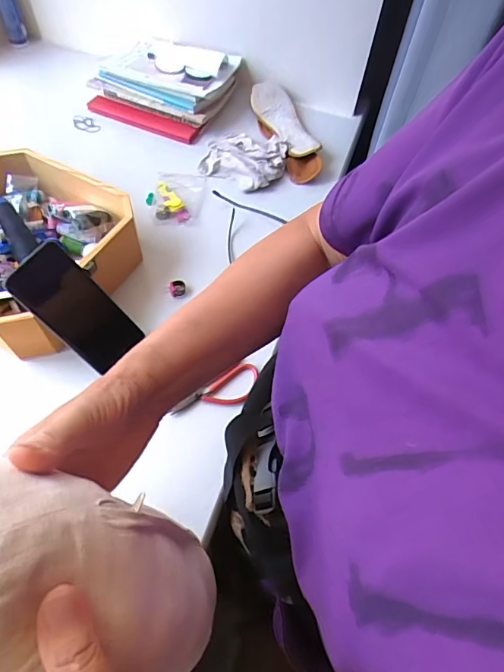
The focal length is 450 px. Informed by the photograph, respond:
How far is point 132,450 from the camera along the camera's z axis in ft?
1.050

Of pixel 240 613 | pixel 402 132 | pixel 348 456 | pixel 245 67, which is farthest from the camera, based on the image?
pixel 240 613

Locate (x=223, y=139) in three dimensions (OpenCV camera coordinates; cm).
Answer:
(-5.1, -35.3, 80.1)

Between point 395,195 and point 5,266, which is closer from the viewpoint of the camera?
point 395,195

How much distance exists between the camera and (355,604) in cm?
24.0

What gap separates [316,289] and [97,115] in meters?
0.715

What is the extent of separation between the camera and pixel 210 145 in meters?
0.809

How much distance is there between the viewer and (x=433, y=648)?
20.6cm

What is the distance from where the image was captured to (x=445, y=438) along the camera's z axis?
20.6 cm

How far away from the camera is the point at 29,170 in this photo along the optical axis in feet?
2.137

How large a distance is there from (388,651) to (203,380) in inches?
8.39

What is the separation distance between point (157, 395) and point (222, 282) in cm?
10.8

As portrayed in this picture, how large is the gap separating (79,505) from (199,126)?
77.1 centimetres

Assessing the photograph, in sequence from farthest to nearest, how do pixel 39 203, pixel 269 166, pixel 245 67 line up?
pixel 245 67 > pixel 269 166 > pixel 39 203

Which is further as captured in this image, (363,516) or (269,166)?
(269,166)

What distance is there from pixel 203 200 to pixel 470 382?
23.76 inches

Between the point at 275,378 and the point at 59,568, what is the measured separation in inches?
7.84

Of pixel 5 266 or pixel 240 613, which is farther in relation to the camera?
pixel 240 613

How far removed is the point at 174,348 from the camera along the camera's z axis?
1.085ft

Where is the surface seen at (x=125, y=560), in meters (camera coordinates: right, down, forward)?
(-0.060, 0.107, 0.213)

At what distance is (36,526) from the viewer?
0.190 metres

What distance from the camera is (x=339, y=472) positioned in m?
0.272

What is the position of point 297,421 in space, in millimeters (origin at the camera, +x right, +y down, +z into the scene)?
(33, 63, 327)
